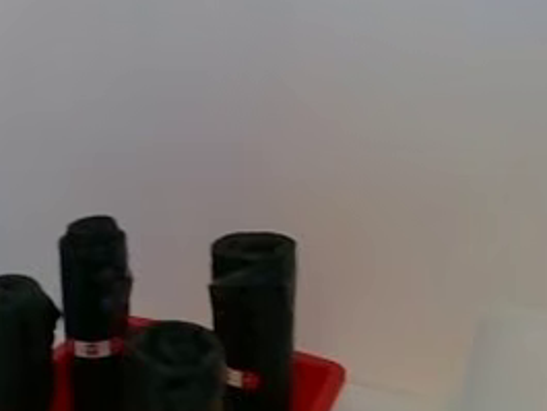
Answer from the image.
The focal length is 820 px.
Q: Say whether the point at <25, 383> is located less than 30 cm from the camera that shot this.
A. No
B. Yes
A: A.
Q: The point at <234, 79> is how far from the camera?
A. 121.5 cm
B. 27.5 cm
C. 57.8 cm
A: C.
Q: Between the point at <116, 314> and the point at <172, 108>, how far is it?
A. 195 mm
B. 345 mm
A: A.
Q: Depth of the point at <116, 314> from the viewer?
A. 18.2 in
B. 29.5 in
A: A.
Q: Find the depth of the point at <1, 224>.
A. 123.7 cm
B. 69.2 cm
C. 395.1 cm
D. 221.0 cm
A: B.
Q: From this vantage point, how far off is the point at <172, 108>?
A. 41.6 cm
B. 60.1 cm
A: B.
